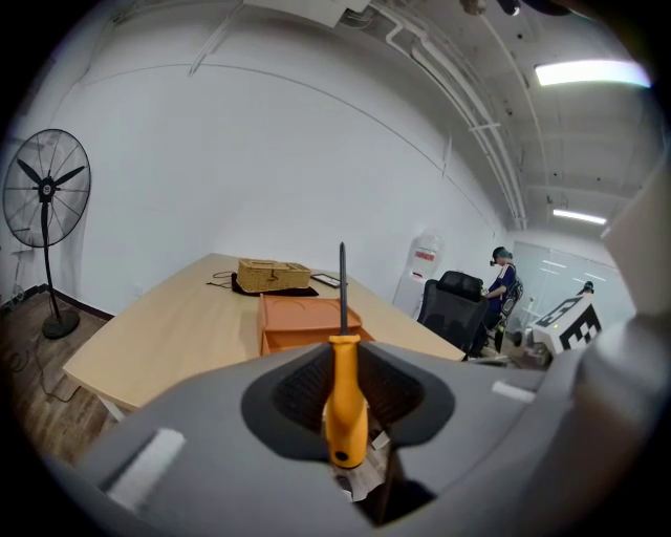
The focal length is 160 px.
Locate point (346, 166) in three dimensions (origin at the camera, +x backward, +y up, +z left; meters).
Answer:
(-1.051, 0.746, -0.067)

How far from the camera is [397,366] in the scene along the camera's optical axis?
7.2 cm

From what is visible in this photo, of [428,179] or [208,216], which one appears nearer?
[208,216]

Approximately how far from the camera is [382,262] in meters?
1.399

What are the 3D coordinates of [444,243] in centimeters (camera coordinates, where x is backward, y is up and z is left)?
(-133.5, 22.2, -101.6)

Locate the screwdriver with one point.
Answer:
(343, 399)

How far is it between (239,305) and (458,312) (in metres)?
1.297

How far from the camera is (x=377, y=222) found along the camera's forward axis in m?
1.273

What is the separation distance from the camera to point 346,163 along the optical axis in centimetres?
104.6

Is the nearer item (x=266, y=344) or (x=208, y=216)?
(x=266, y=344)

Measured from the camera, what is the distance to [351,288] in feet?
2.970

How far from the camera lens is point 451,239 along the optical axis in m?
1.771

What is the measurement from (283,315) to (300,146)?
42.72 inches

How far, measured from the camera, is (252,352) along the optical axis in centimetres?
27.5

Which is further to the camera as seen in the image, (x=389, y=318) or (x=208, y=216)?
(x=208, y=216)

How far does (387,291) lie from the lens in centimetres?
151.5

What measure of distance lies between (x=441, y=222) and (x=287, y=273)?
1.821 metres

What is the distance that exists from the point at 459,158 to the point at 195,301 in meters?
2.813
